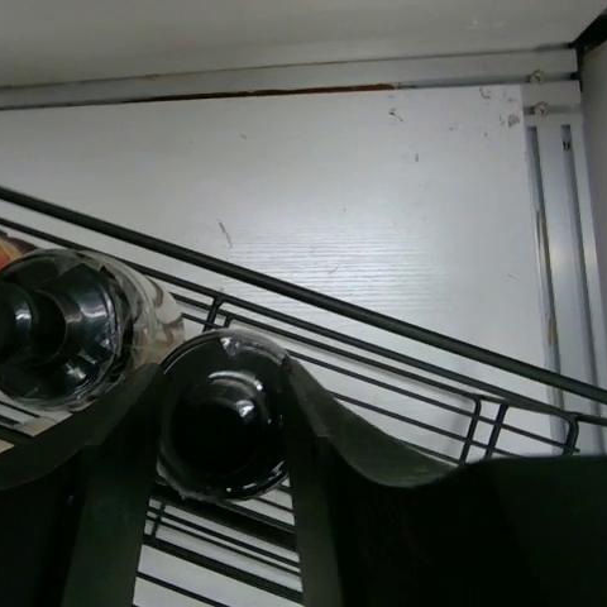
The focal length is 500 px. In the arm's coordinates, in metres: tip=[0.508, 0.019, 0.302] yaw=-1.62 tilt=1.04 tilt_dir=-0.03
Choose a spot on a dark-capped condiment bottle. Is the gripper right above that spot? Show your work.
Dark-capped condiment bottle: at (221, 416)
Going straight down, the gripper lands at: (221, 371)
Gap right in the picture ~ 0.001 m
Gap up in the picture ~ -0.013 m
Picture right, in the arm's axes = (cos(yaw), sin(yaw)) = (cos(-1.62), sin(-1.62)) = (-0.049, -0.999)
Picture up, in the arm's axes = (-sin(yaw), cos(yaw)) = (0.999, -0.049)
Move = gap right * picture right + gap up * picture up = 0.001 * (-0.049, -0.999) + (-0.013) * (0.999, -0.049) = (-0.013, 0.000) m
Goal = tip + move = (0.508, 0.019) + (-0.013, 0.000) = (0.495, 0.019) m
Distance to move = sqrt((-0.013)**2 + 0.000**2) = 0.013 m
Lined up (within 0.02 m)? 0.013 < 0.02, so yes
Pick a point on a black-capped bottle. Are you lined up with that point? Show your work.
Black-capped bottle: at (41, 331)
Going straight down, the gripper lands at: (221, 371)
Gap right in the picture ~ -0.054 m
Gap up in the picture ~ 0.012 m
Picture right, in the arm's axes = (cos(yaw), sin(yaw)) = (cos(-1.62), sin(-1.62)) = (-0.049, -0.999)
Picture up, in the arm's axes = (-sin(yaw), cos(yaw)) = (0.999, -0.049)
Move = gap right * picture right + gap up * picture up = -0.054 * (-0.049, -0.999) + 0.012 * (0.999, -0.049) = (0.015, 0.053) m
Goal = tip + move = (0.508, 0.019) + (0.015, 0.053) = (0.523, 0.072) m
Distance to move = sqrt(0.015**2 + 0.053**2) = 0.055 m
Lined up (within 0.02 m)? 0.055 >= 0.02, so no
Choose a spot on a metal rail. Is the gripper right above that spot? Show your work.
Metal rail: at (548, 253)
Going straight down, the gripper lands at: (221, 371)
Gap right in the picture ~ 0.258 m
Gap up in the picture ~ 0.105 m
Picture right, in the arm's axes = (cos(yaw), sin(yaw)) = (cos(-1.62), sin(-1.62)) = (-0.049, -0.999)
Picture up, in the arm's axes = (-sin(yaw), cos(yaw)) = (0.999, -0.049)
Move = gap right * picture right + gap up * picture up = 0.258 * (-0.049, -0.999) + 0.105 * (0.999, -0.049) = (0.092, -0.263) m
Goal = tip + move = (0.508, 0.019) + (0.092, -0.263) = (0.600, -0.244) m
Distance to move = sqrt(0.092**2 + (-0.263)**2) = 0.279 m
Lined up (within 0.02 m)? 0.279 >= 0.02, so no
